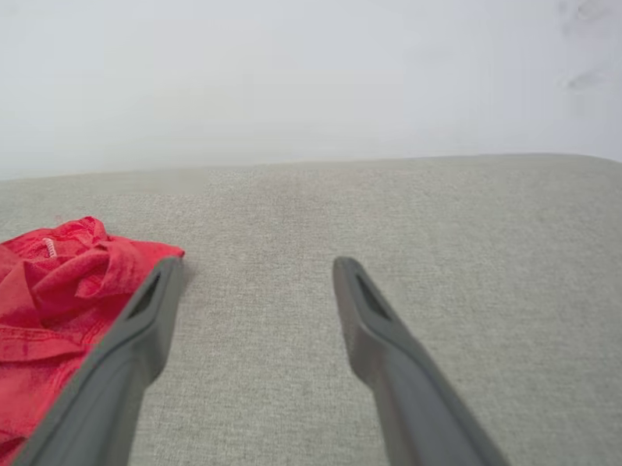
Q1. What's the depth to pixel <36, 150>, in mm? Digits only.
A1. 622

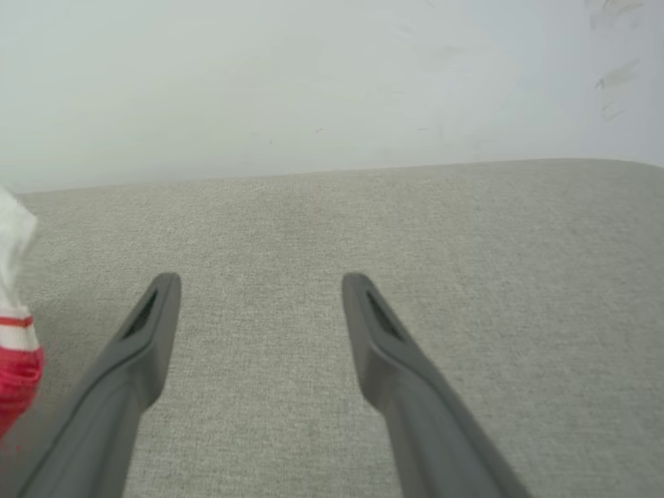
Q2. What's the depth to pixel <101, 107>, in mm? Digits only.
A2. 548

